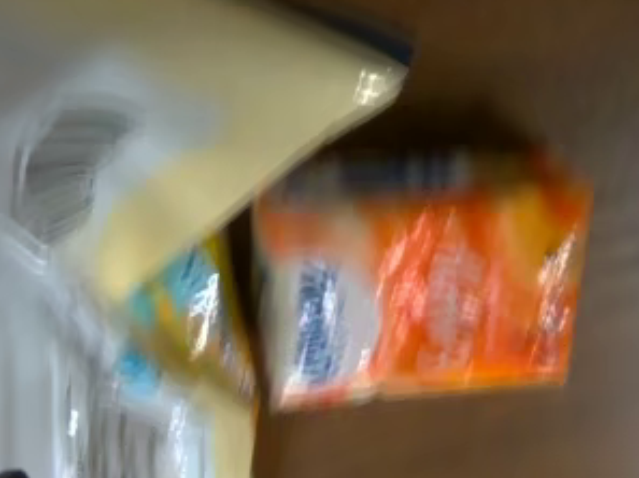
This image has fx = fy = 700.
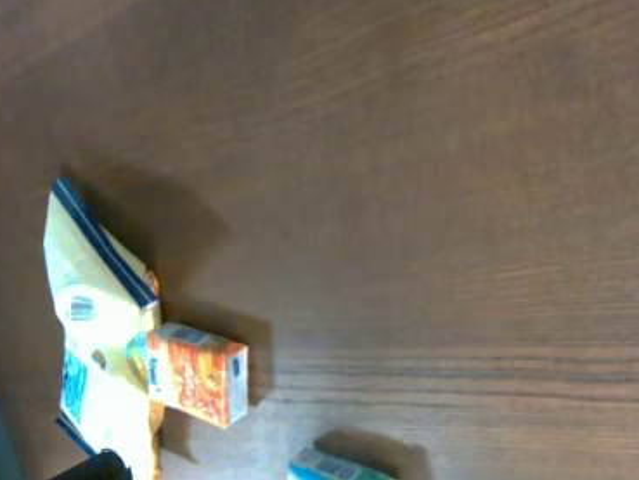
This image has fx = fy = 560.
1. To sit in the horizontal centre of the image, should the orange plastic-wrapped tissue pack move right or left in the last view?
right
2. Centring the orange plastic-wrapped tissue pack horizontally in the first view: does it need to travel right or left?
left
